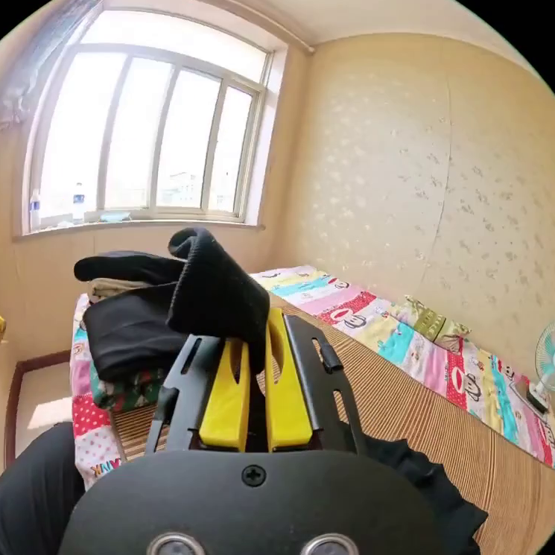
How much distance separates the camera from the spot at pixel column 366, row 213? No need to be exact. Looks like 67in.
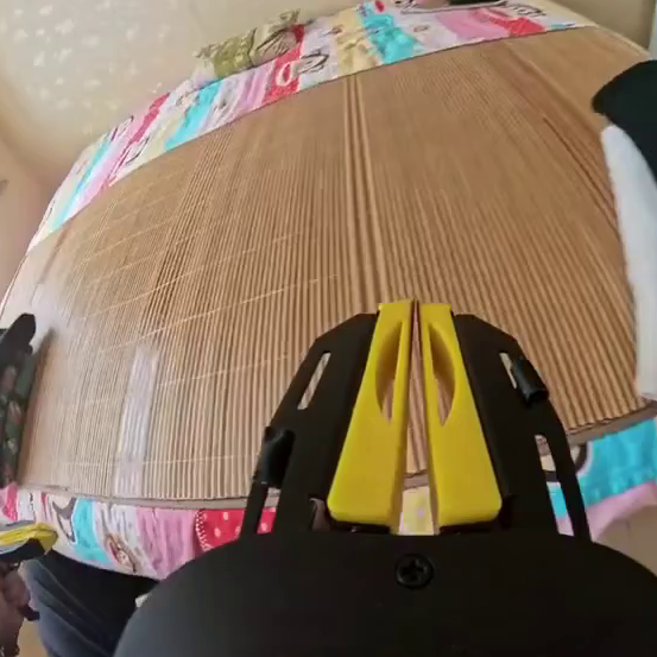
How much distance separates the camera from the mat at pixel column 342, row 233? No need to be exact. Looks like 19in.
